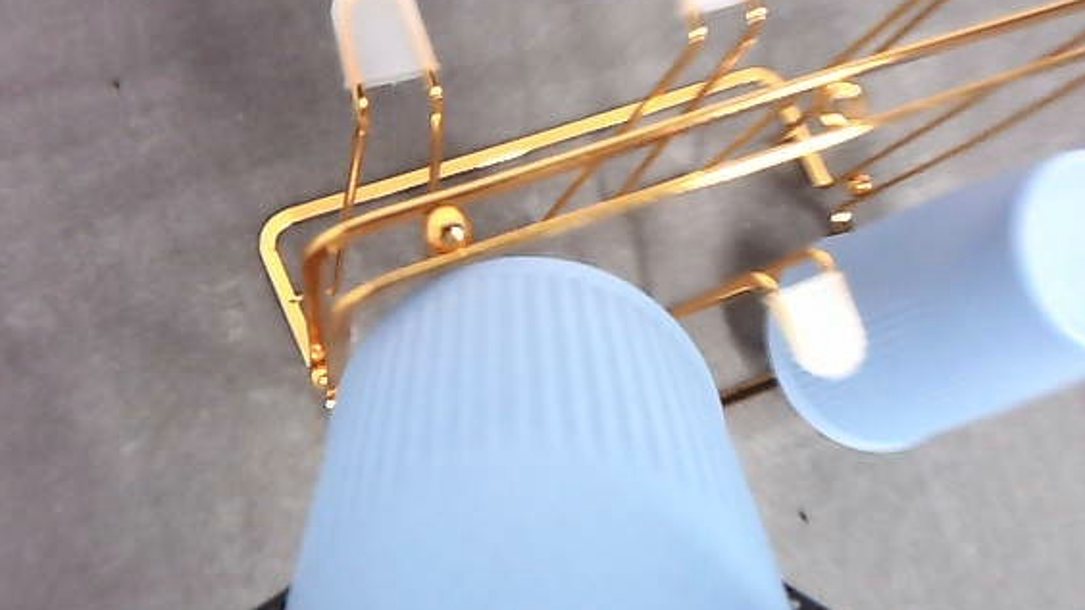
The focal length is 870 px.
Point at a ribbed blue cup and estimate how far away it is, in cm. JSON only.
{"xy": [991, 289], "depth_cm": 23.6}
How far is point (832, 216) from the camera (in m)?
0.387
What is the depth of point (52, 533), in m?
0.305
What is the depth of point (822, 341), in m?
0.215
